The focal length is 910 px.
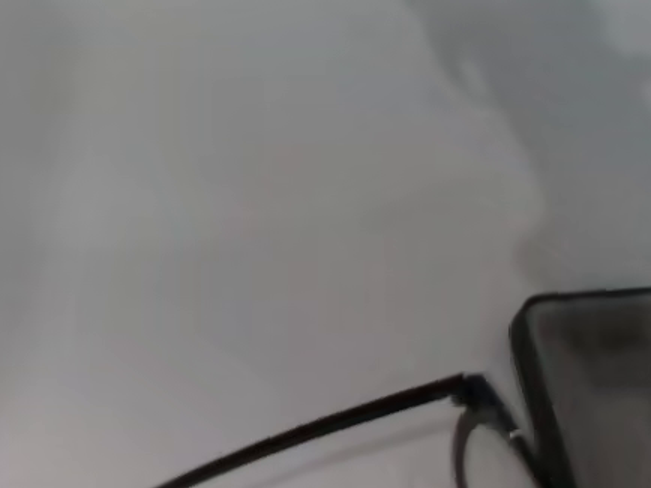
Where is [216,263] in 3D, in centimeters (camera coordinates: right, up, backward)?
(-3.3, -0.6, -27.4)

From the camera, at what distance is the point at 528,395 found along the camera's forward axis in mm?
268

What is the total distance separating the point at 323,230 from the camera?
0.285 meters

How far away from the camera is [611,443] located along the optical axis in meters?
0.256

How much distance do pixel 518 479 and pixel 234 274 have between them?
0.101 m

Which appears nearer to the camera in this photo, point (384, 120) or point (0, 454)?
point (0, 454)

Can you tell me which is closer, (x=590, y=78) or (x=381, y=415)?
(x=381, y=415)

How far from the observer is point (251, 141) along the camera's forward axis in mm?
296

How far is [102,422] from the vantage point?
0.815 ft

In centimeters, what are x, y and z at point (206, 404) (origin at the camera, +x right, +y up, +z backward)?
(-3.3, -4.5, -25.4)

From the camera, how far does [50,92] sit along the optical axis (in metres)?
0.295

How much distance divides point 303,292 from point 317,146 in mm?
53

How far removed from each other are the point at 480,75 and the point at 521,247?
0.069 meters

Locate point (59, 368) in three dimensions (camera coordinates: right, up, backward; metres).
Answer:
(-0.074, -0.035, -0.253)

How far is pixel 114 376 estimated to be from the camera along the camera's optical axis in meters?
0.254

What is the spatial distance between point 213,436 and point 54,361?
0.049 metres

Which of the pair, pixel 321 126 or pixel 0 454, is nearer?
pixel 0 454

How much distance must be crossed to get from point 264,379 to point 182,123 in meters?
0.091

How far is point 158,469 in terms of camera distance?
245mm

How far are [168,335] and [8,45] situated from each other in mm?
117

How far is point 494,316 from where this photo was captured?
11.03 inches
